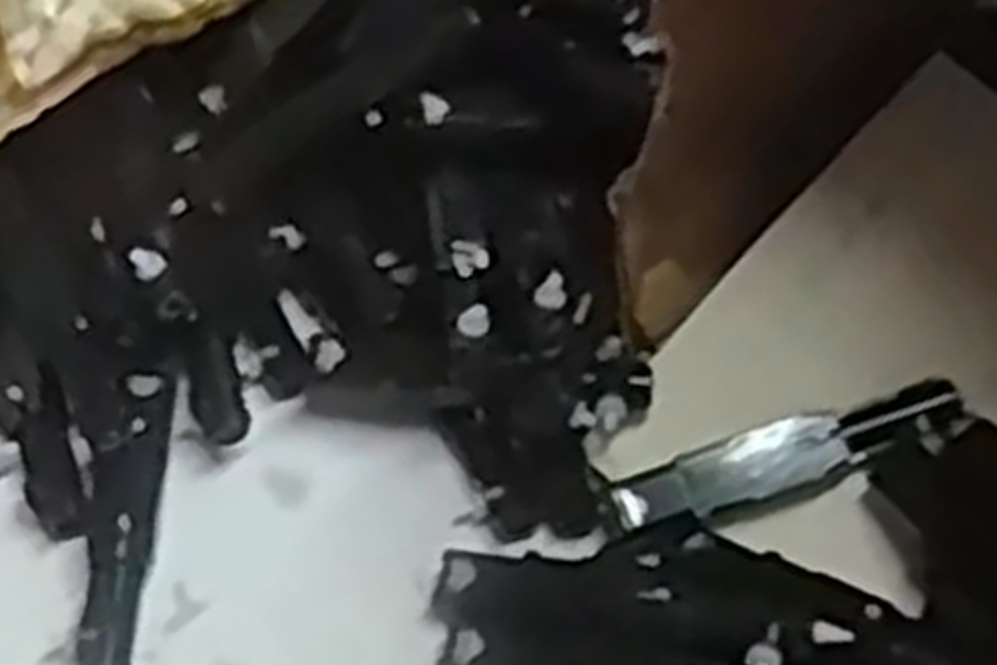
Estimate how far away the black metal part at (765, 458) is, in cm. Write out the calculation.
Opposite edges: (607, 523), (966, 410)
Real size ≈ 12.6 cm
Size in pixels = sqrt((966 - 607)^2 + (523 - 410)^2) = 376 px
Focal length ≈ 1550 px
Distance = focal length * real size / size in pixels = 1550 * 12.6 / 376 = 51.9 cm
